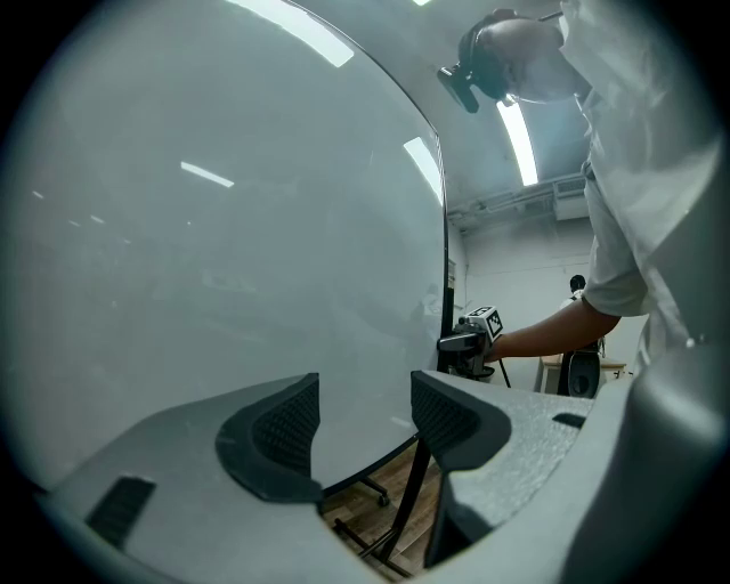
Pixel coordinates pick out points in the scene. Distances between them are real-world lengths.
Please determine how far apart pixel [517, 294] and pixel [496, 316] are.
336 centimeters

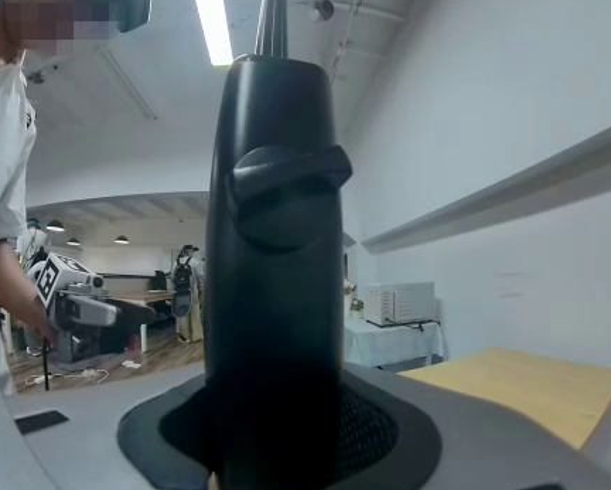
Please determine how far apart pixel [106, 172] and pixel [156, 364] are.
307 centimeters

